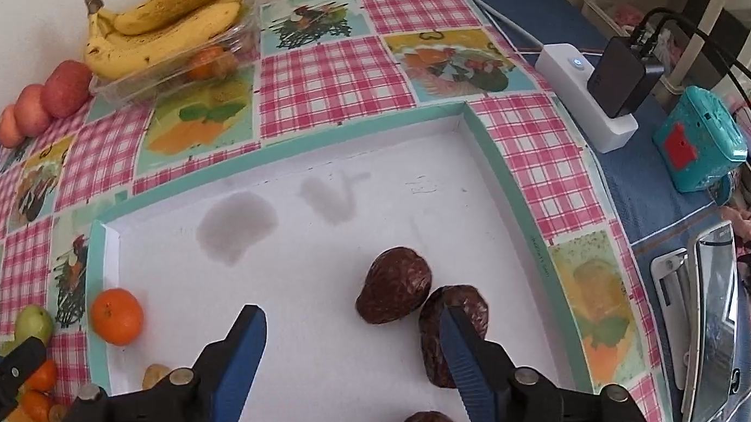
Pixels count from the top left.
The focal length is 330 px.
With zero at the image's left edge, would a horizontal ruler reading at the white power strip exceed one at the brown wrinkled fruit @ (395,287)? -> yes
Suppose the frame were flipped horizontally; would the brown wrinkled fruit @ (395,287) then be rightward of the white power strip? -> yes
